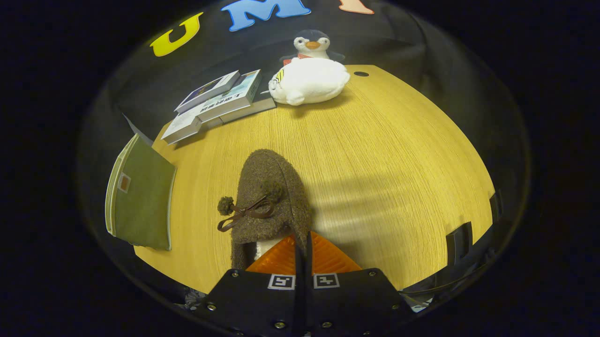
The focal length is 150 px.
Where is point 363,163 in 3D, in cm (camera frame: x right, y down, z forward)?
(9.8, -2.1, 23.9)

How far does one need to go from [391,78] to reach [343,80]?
0.288 meters

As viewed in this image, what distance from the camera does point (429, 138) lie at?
0.236 meters

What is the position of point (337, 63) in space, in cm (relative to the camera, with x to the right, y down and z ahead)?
(8.0, -30.3, 26.6)

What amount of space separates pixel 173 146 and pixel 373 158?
59.1cm

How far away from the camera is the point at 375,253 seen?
0.553ft

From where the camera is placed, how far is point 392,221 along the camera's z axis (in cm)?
18.6

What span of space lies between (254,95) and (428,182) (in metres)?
0.457

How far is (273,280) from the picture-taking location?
0.213ft

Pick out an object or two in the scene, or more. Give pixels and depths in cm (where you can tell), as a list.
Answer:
- green fabric storage box (141,196)
- brown fuzzy shoe (269,196): 15.3 cm
- white plush seal (309,82): 27.0 cm
- small dark bow (245,213): 14.8 cm
- plush penguin (312,44)

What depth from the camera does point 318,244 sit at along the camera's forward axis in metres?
0.120

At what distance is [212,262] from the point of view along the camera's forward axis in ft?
0.644

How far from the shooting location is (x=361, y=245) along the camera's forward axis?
179mm

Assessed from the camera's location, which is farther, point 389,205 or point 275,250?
point 389,205

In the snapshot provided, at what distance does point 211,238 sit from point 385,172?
33.1 centimetres

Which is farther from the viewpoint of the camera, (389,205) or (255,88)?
(255,88)

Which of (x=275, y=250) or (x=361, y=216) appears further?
(x=361, y=216)

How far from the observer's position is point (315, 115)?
0.313 m
